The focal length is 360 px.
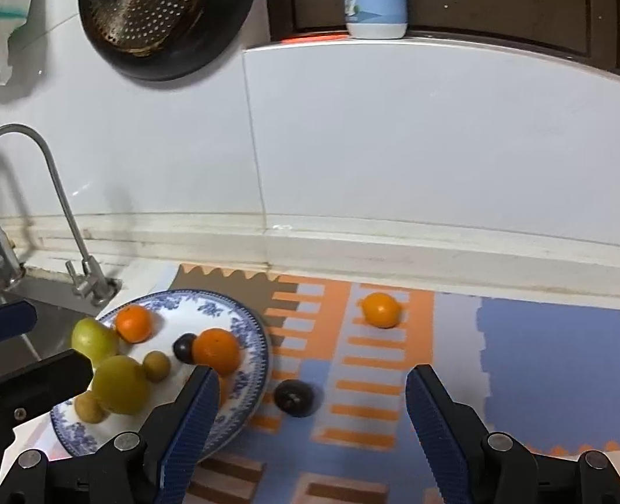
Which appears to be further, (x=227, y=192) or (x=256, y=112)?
(x=227, y=192)

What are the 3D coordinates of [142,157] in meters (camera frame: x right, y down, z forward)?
(-0.208, -0.120, 0.402)

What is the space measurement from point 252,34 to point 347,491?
405mm

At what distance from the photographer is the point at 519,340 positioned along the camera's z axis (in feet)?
0.943

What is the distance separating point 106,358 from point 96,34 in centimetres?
33.3

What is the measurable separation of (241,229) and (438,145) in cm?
23.8

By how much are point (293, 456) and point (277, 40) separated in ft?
1.312

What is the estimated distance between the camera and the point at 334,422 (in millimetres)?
243

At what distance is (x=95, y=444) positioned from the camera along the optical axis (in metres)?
0.215

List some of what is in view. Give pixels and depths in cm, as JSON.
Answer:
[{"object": "lone orange", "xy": [381, 309], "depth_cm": 31.3}]

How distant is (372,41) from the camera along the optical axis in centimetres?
27.8

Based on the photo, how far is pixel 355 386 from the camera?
0.270 m

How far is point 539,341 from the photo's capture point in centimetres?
28.3

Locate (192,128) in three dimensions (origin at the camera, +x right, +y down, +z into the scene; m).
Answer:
(-0.130, -0.137, 0.366)

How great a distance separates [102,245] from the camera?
484 millimetres

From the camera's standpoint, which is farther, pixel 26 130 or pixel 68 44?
pixel 68 44

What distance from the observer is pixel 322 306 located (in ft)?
1.158
